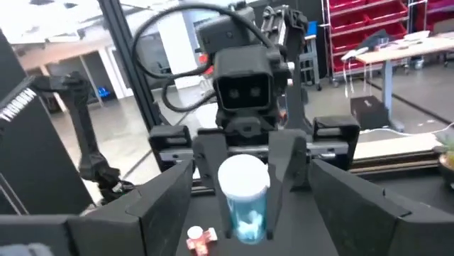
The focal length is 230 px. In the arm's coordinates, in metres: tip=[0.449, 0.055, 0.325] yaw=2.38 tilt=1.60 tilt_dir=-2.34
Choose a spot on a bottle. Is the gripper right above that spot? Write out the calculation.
Bottle: at (244, 192)
Where the gripper would land: (256, 193)
Offset right in the image ≈ -0.006 m
Offset up in the image ≈ 0.004 m
Image right, in the arm's axes = (cos(yaw), sin(yaw)) = (cos(2.38), sin(2.38)) = (-0.724, 0.690)
Image up, in the arm's axes = (-sin(yaw), cos(yaw)) = (-0.690, -0.724)
Move = offset right * image right + offset up * image up = -0.006 * (-0.724, 0.690) + 0.004 * (-0.690, -0.724) = (0.002, -0.007) m
New position = tip + move = (0.449, 0.055) + (0.002, -0.007) = (0.451, 0.048) m
Length of the move = sqrt(0.002^2 + (-0.007)^2) = 0.007 m
Lined up (within 0.02 m)? 0.007 < 0.02, so yes
